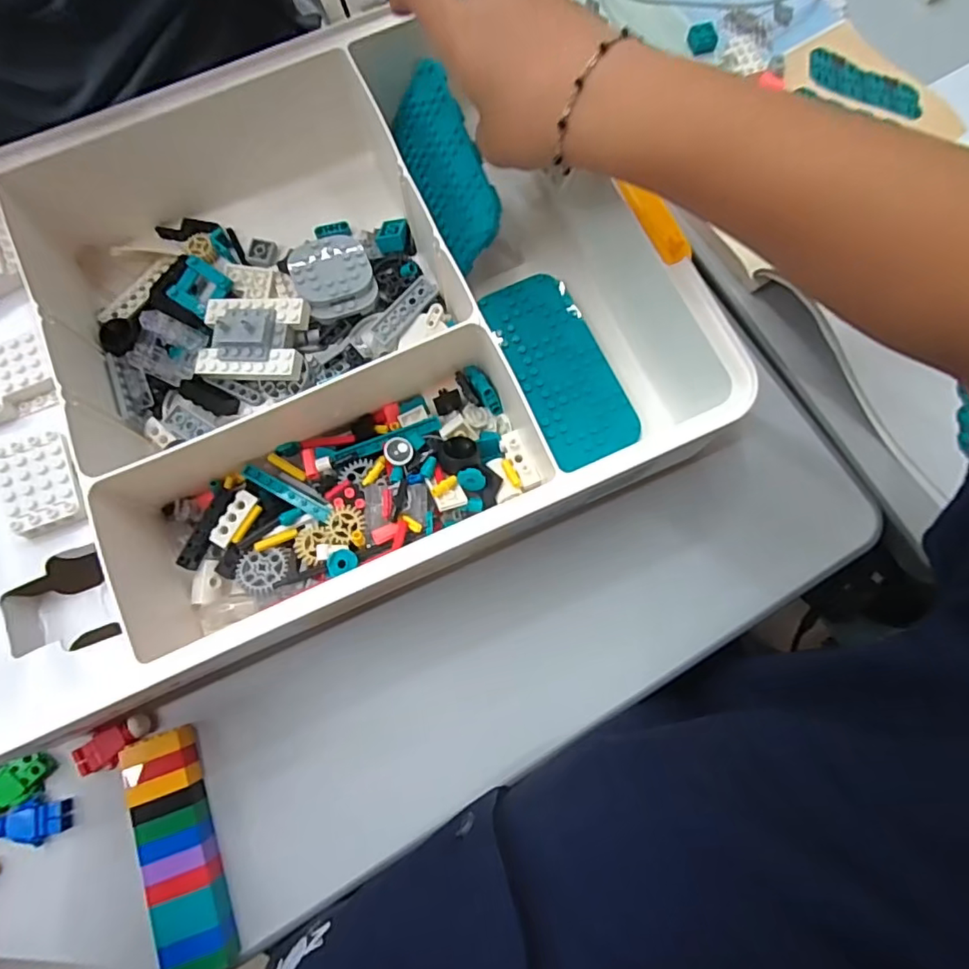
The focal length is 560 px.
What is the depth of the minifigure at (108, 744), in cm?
30.4
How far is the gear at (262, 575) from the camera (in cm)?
29.6
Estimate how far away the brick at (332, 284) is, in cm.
34.7
